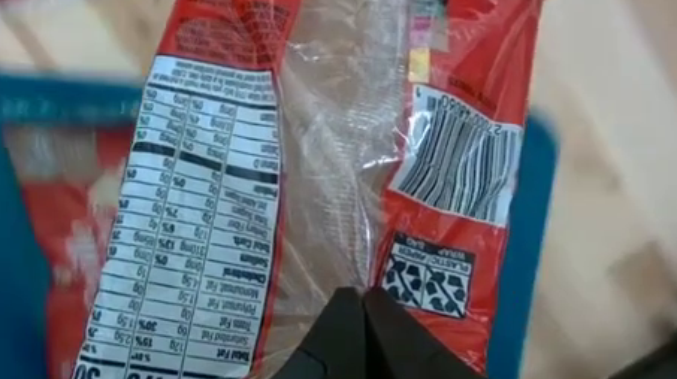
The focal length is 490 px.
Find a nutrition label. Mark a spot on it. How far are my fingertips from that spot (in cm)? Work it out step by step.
Where the fingertips would meet: at (345, 309), depth ≈ 10.9 cm
Nutrition label: at (166, 357), depth ≈ 12.6 cm
Ahead = object depth − fingertip depth = 12.6 − 10.9 = 1.7 cm
Right of the fingertips ≈ -4.5 cm
Down from the fingertips ≈ 1.5 cm
Total distance = √(ahead² + right² + down²) = √(1.7² + (-4.5)² + 1.5²) = 5.0 cm
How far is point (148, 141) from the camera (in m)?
0.134
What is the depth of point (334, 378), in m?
0.066
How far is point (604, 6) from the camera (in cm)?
23.1
